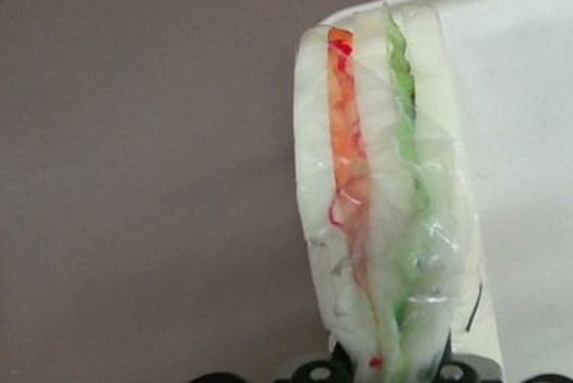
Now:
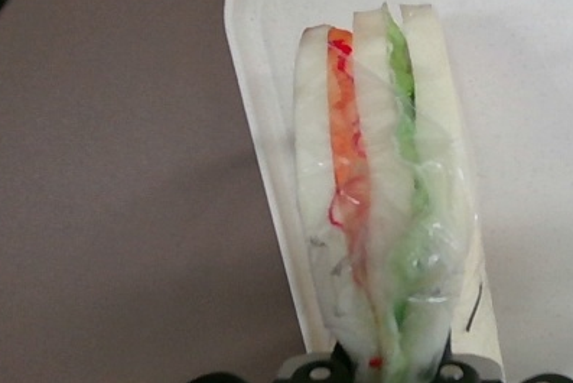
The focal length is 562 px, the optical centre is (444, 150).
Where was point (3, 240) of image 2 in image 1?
[99, 263]
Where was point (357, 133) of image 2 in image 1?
moved
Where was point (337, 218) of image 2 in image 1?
moved
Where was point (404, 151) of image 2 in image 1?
moved
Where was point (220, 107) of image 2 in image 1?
[287, 153]
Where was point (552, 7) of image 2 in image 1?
[568, 76]
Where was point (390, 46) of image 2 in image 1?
moved
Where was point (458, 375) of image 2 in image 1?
on the gripper
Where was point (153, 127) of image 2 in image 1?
[229, 170]
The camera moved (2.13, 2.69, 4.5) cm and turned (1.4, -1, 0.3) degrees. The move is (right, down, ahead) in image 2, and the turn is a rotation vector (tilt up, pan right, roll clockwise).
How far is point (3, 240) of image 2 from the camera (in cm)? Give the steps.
Same point in image 1: (99, 263)
Lens distortion: small
Corrected for the turn = (99, 263) rotated by (-1.4, 1, -0.3) degrees = (111, 278)
Parallax in x = 111 - 3 = 108 px
Pixels from centre = 111 - 444 = -333 px
Depth = (focal length * move right - pixels from centre * move ahead) / parallax = (562 * 2.13 - (-333) * 4.5) / 108 = (1197.06 - (-1498.5)) / 108 = 2695.56 / 108 = 25.0 cm
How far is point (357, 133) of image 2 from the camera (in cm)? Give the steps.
Same point in image 1: it moved, so can't triangulate
Depth: about 12.8 cm
